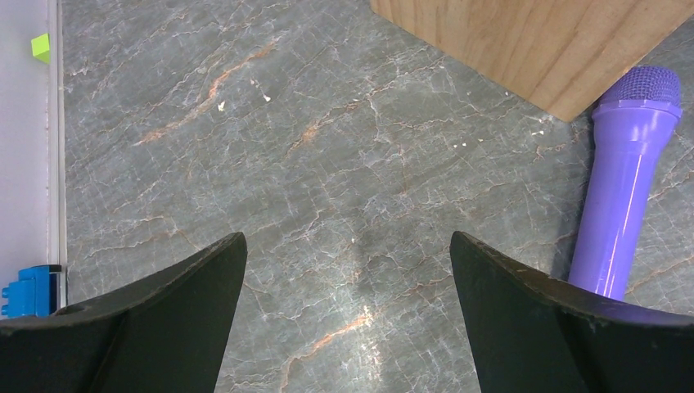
### Left or right of the claw is the purple toy microphone? Answer in JSON.
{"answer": "right"}

### What's the range from the camera to the purple toy microphone? Measure in centimeters. Answer in JSON.
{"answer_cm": 23.1}

